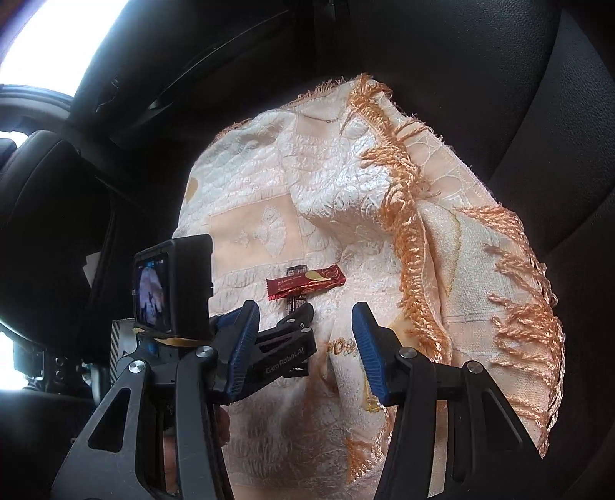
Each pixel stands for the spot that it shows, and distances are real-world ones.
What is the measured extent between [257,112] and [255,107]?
1.49 inches

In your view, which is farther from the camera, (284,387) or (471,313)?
(284,387)

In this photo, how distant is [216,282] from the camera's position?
31.7 cm

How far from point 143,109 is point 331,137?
0.51m

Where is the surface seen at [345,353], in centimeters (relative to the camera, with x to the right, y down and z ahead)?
(2.8, 6.8, 14.7)

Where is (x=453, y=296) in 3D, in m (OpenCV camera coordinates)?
(0.071, 0.022, 0.096)

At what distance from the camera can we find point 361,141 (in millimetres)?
218

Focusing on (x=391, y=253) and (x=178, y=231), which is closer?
(x=391, y=253)

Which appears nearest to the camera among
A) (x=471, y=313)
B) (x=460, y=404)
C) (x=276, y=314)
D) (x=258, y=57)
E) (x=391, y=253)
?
(x=460, y=404)

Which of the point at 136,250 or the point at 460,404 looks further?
the point at 136,250

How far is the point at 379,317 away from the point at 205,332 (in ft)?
0.37

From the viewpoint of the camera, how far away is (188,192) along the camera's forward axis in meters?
0.45

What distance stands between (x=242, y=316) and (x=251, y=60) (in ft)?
1.71

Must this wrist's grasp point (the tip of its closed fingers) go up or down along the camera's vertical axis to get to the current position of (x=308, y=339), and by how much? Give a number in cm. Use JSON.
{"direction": "down", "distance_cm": 2.7}

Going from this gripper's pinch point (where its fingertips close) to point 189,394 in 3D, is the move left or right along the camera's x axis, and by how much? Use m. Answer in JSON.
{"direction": "left", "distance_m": 0.035}

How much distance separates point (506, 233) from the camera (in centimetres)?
9.0

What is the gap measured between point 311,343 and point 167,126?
0.62 meters

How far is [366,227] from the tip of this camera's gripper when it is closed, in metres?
0.10

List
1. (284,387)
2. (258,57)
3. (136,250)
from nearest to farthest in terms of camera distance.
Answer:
(284,387) < (258,57) < (136,250)

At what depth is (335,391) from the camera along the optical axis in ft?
0.60

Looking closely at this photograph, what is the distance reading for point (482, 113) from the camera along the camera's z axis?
0.370 ft

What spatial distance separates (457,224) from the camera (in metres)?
0.11

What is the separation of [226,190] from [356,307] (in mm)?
333

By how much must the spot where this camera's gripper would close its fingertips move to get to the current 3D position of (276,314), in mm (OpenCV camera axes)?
(-31, 33, 124)

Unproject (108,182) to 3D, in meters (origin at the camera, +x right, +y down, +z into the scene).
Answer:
(-0.584, -0.203, 0.505)

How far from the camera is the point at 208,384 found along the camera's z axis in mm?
63

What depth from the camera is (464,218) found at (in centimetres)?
10.8
